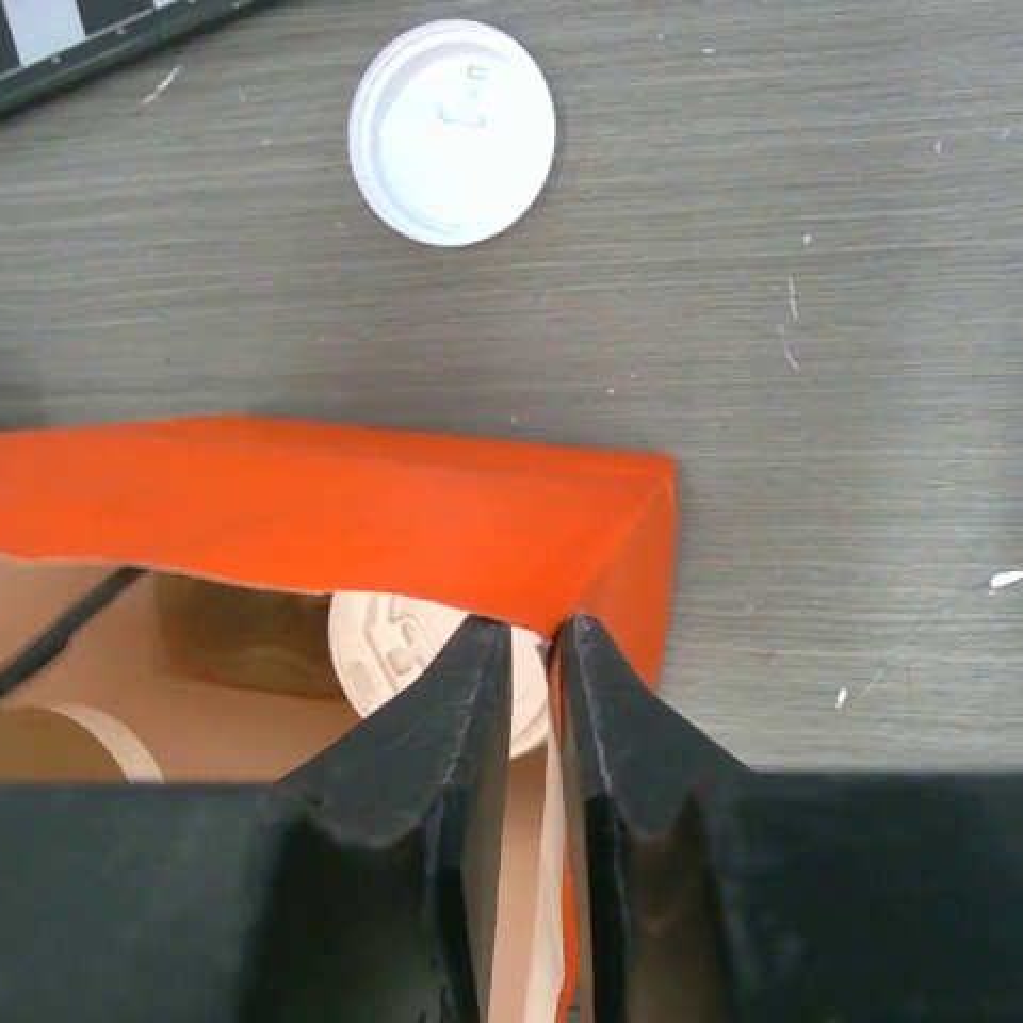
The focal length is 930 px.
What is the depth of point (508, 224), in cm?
39.9
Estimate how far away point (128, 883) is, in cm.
3.2
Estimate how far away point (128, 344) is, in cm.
44.5
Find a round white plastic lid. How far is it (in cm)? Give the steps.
Pixel: (452, 116)
Edges: (350, 133), (555, 133)
Apparent size = 555 − 350 = 205 px
Real size ≈ 9.0 cm
Depth = focal length × real size / apparent size = 930 × 9.0 / 205 = 40.8 cm
